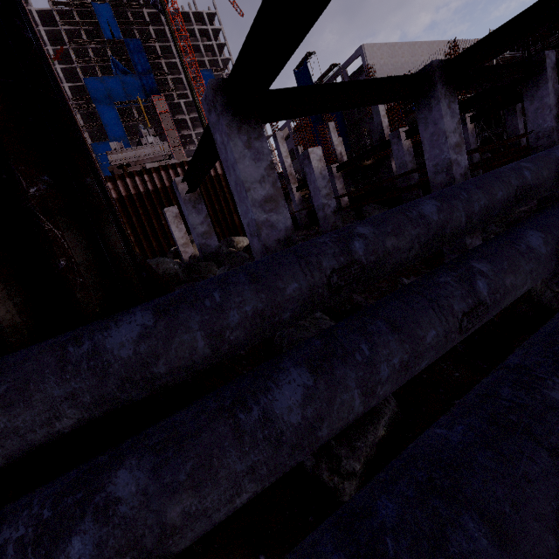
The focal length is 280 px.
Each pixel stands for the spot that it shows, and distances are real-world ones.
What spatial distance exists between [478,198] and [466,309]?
5.90 feet

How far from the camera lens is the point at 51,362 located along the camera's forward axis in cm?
172

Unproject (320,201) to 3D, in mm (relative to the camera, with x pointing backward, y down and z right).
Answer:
(-10867, -3039, 1613)

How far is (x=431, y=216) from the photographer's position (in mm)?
3088

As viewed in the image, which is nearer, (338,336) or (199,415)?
(199,415)

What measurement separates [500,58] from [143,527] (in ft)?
87.9

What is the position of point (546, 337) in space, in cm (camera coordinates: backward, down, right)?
(-190, 39, 181)

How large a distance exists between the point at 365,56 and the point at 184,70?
2739 centimetres

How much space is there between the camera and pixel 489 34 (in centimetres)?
512

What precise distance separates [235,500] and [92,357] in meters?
1.22

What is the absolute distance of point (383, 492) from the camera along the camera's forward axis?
1.27 metres

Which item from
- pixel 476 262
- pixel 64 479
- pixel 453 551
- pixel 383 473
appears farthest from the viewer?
pixel 476 262

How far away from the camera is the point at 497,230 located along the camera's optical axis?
8.77 meters

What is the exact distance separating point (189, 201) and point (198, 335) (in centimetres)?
756

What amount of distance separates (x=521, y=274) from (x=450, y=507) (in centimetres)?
256

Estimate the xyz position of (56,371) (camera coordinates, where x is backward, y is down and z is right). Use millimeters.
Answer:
(-1697, 560, -1355)

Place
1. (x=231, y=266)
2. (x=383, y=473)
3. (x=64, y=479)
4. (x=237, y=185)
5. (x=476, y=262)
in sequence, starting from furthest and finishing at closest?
(x=231, y=266) → (x=237, y=185) → (x=476, y=262) → (x=64, y=479) → (x=383, y=473)

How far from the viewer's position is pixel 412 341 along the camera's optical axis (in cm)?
215

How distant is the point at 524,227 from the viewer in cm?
326

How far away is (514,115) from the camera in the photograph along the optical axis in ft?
54.3

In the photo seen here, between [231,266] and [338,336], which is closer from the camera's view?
[338,336]

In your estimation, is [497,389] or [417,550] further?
[497,389]

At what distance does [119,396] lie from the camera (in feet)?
5.99
